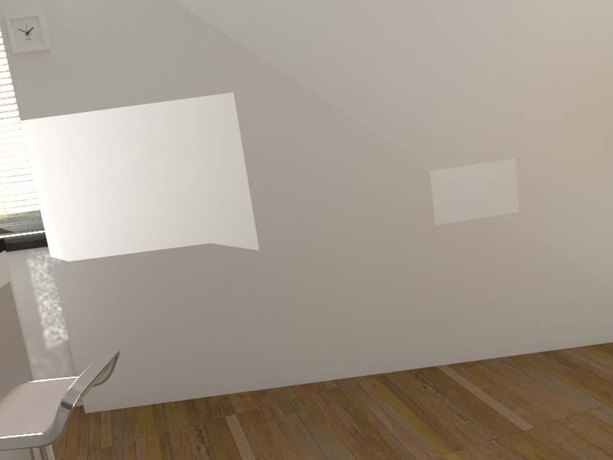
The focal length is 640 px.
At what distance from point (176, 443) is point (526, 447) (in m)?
1.65

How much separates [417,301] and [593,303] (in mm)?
1010

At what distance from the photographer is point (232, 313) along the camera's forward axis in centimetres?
352

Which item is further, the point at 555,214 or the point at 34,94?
the point at 555,214

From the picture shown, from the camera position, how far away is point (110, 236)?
134 inches

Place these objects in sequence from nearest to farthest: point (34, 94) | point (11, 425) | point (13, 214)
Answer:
point (11, 425), point (34, 94), point (13, 214)

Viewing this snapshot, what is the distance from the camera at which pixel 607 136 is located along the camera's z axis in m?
3.41

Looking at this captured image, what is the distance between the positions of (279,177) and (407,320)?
1.07 metres

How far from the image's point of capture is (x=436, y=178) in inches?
135

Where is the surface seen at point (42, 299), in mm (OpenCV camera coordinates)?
(-1481, 389, 3575)

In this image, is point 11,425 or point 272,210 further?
point 272,210

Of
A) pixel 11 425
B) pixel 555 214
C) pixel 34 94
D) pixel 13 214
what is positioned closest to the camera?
pixel 11 425

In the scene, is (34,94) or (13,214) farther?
(13,214)

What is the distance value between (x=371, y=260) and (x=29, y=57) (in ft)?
6.69

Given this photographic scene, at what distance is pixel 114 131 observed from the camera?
3302 mm

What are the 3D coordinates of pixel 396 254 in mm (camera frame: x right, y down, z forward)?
(495, 136, 3491)

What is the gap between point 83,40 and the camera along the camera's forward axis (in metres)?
3.21

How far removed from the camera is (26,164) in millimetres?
3625

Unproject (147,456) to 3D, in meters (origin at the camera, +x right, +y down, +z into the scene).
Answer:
(-0.77, 1.09, 3.05)

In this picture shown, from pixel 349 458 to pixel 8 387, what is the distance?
1.62 metres

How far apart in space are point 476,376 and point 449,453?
76 centimetres

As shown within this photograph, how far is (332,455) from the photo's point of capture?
9.37ft

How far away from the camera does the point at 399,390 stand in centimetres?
339
